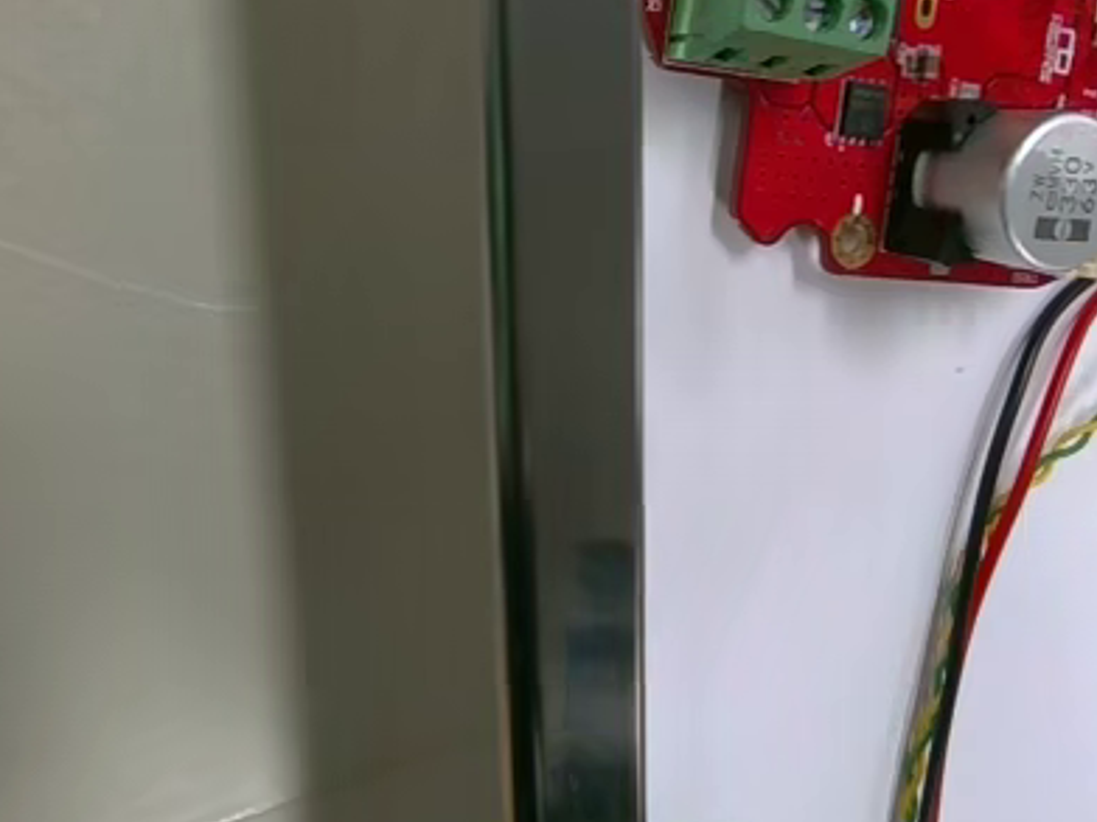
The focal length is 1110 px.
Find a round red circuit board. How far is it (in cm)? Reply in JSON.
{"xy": [972, 18], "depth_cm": 11.8}
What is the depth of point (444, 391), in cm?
11.3
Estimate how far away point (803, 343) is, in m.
0.135
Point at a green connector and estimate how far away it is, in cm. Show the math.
Location: (725, 9)
Edge pixels: (675, 2), (891, 40)
Apparent size = sqrt((891 - 675)^2 + (40 - 2)^2) = 219 px
Real size: about 2.1 cm
Depth = focal length * real size / apparent size = 1110 * 2.1 / 219 = 10.6 cm
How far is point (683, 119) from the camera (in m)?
0.120
